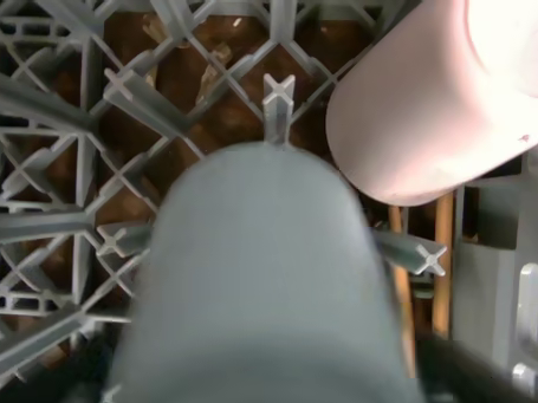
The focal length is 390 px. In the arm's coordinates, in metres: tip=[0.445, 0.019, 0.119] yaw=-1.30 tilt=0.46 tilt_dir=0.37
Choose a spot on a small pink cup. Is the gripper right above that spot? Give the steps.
Small pink cup: at (477, 95)
Where the gripper would land: (273, 274)
Gap right in the picture ≈ 0.060 m
Gap up in the picture ≈ 0.067 m
Picture right, in the arm's axes = (cos(yaw), sin(yaw)) = (cos(-1.30), sin(-1.30)) = (0.267, -0.964)
Picture up, in the arm's axes = (-sin(yaw), cos(yaw)) = (0.964, 0.267)
Move = gap right · picture right + gap up · picture up = 0.060 · (0.267, -0.964) + 0.067 · (0.964, 0.267) = (0.081, -0.040) m
Goal = tip + move = (0.445, 0.019) + (0.081, -0.040) = (0.526, -0.021) m
Length of the move = √(0.081² + (-0.040)²) = 0.090 m
Lined up (within 0.02 m)? 0.090 ≥ 0.02, so no
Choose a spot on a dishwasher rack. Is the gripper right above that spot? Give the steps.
Dishwasher rack: at (5, 177)
Where the gripper would land: (273, 274)
Gap right in the picture ≈ -0.153 m
Gap up in the picture ≈ 0.054 m
Picture right, in the arm's axes = (cos(yaw), sin(yaw)) = (cos(-1.30), sin(-1.30)) = (0.267, -0.964)
Picture up, in the arm's axes = (-sin(yaw), cos(yaw)) = (0.964, 0.267)
Move = gap right · picture right + gap up · picture up = -0.153 · (0.267, -0.964) + 0.054 · (0.964, 0.267) = (0.011, 0.162) m
Goal = tip + move = (0.445, 0.019) + (0.011, 0.162) = (0.456, 0.181) m
Length of the move = √(0.011² + 0.162²) = 0.162 m
Lined up (within 0.02 m)? 0.162 ≥ 0.02, so no
